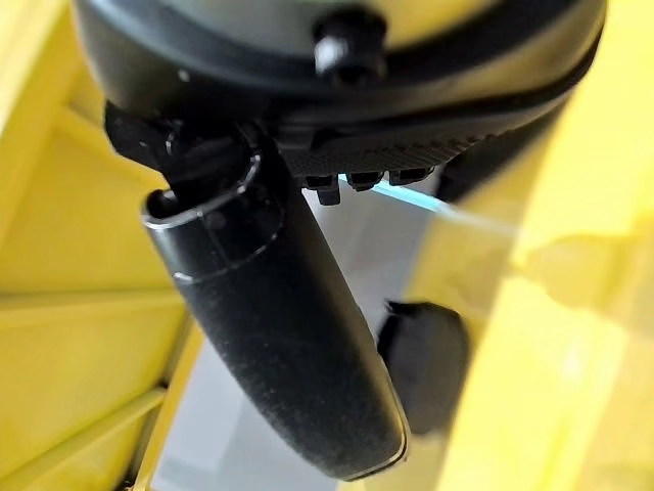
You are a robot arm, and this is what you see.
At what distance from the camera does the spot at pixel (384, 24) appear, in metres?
0.045 m
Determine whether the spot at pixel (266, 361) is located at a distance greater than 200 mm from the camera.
no
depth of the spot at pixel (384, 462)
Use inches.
3.3 in
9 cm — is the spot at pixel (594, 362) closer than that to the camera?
no
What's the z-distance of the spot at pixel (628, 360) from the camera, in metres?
0.170 m
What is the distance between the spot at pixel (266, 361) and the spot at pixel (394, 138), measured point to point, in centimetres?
5.5 cm
